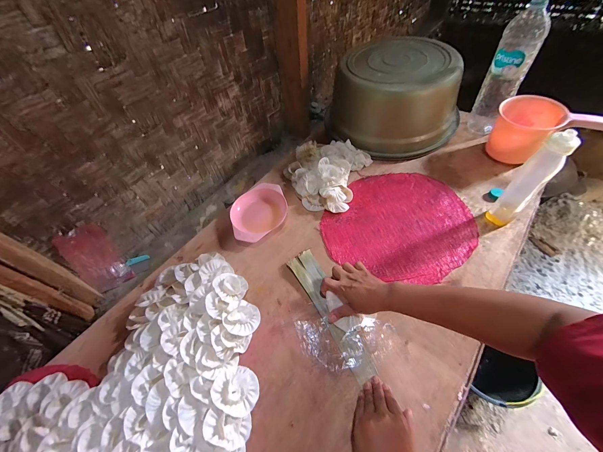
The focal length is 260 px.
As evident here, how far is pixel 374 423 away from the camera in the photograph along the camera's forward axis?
1.162 feet

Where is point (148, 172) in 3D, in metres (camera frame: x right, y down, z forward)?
(-0.411, -0.144, 0.703)

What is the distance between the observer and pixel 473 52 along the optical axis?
1.24 metres

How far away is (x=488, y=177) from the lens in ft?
2.28

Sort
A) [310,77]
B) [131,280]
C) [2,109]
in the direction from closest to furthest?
1. [2,109]
2. [131,280]
3. [310,77]

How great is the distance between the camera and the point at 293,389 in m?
0.46

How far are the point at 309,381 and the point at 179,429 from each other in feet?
0.71

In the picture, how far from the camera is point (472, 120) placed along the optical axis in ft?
2.65

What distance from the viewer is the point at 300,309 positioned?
535mm

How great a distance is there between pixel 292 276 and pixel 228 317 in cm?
15.6

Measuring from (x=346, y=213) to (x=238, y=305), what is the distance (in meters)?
0.34

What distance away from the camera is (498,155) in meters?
0.71

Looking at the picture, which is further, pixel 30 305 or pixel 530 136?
pixel 530 136

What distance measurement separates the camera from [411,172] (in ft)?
2.39

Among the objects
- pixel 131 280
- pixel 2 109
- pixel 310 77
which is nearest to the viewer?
pixel 2 109

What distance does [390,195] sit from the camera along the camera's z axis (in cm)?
69.5

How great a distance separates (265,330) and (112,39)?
0.65 meters

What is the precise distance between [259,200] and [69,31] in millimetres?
470

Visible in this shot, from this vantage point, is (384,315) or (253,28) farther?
(253,28)

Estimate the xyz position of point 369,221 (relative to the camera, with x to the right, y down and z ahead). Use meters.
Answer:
(0.172, -0.012, 0.659)

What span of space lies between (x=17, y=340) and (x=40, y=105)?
0.43 metres

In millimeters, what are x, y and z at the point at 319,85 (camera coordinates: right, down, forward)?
(77, -589, 1094)

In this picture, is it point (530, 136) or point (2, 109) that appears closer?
point (2, 109)
